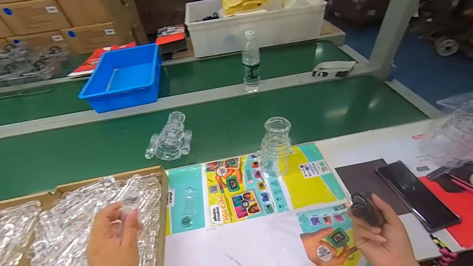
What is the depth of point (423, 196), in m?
0.49
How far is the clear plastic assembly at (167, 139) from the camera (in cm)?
67.2
